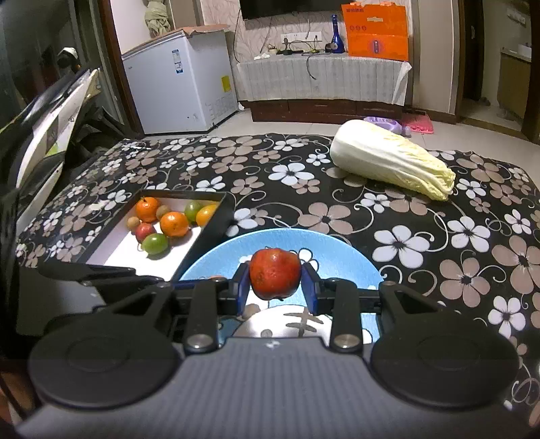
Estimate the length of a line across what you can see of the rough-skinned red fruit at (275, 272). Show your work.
True span ≈ 2.9 cm
Edge pixels: (275, 248), (275, 299)
Apparent span = 299 - 248 = 51 px
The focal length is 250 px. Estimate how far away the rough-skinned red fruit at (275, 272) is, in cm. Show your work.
Distance from the camera = focal length · true span / apparent span = 250 · 2.9 / 51 = 14.2 cm
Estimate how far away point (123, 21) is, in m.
1.543
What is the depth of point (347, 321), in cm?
6.6
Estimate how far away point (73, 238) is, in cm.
37.3
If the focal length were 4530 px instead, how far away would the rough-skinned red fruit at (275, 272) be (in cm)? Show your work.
Distance from the camera = focal length · true span / apparent span = 4530 · 2.9 / 51 = 257.6 cm
